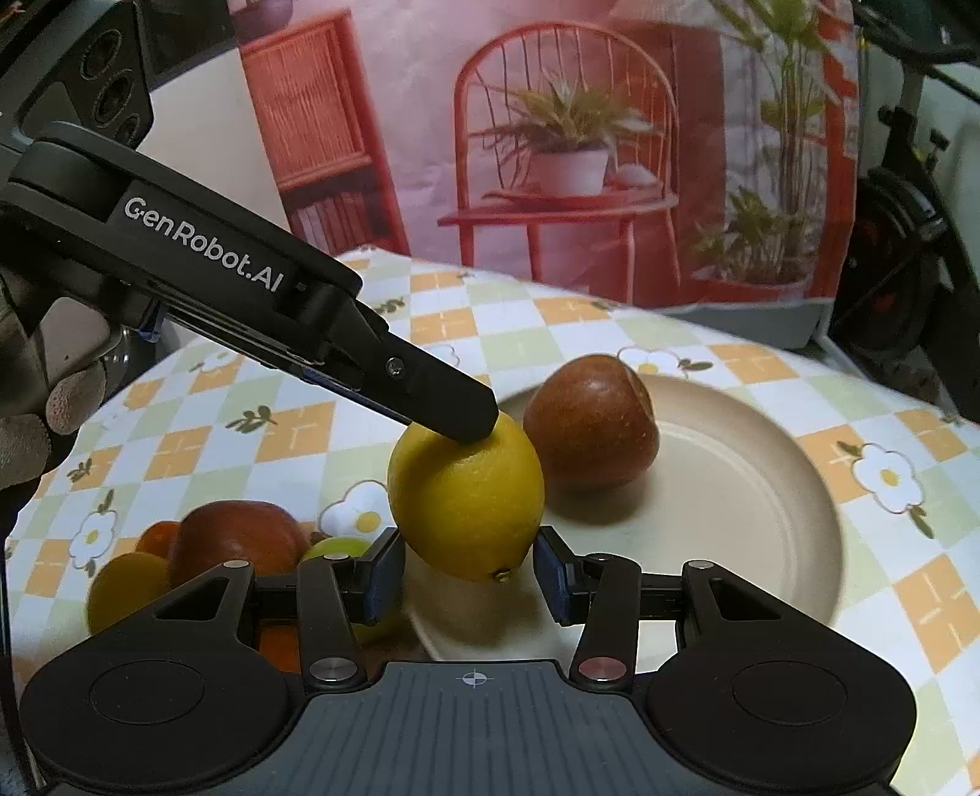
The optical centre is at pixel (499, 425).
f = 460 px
Identify the yellow lemon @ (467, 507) and give its position relative to the camera as x, y, z in centimetres, using the axes x right, y down, z forward. (-0.1, 2.2, 12.4)
